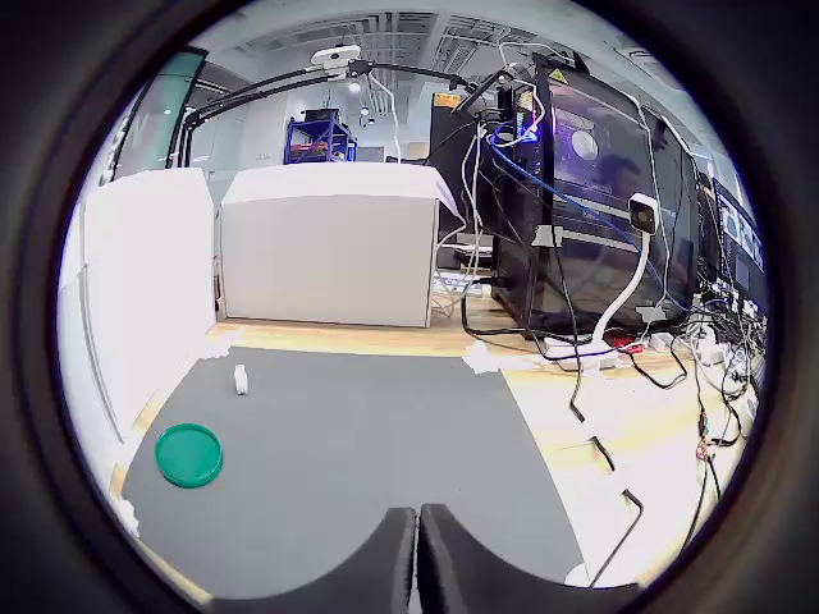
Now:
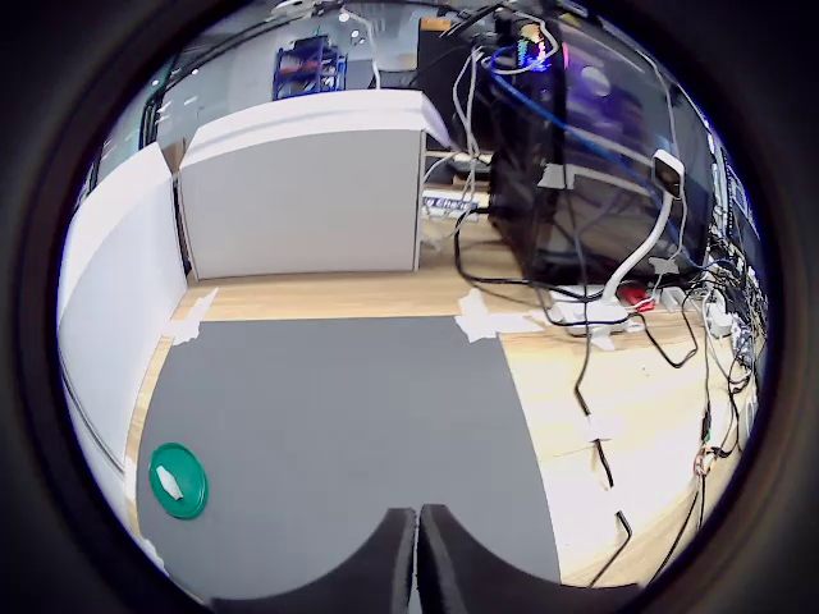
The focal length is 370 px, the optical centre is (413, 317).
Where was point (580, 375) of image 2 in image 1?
[574, 392]
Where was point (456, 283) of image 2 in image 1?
[462, 336]
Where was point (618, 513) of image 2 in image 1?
[625, 492]
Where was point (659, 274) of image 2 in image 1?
[647, 322]
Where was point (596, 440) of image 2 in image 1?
[594, 438]
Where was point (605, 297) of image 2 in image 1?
[595, 338]
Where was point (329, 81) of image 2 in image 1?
hidden
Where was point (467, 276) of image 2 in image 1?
[473, 331]
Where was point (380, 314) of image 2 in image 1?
[397, 354]
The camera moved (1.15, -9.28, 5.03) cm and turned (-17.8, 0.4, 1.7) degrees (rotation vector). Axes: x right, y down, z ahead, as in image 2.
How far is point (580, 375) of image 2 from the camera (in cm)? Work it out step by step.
Same point in image 1: (574, 392)
Lens distortion: too large to triangulate
Estimated depth ~ 33.0 cm
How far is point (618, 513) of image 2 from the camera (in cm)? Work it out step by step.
Same point in image 1: (625, 492)
Lens distortion: too large to triangulate
Estimated depth ~ 19.3 cm
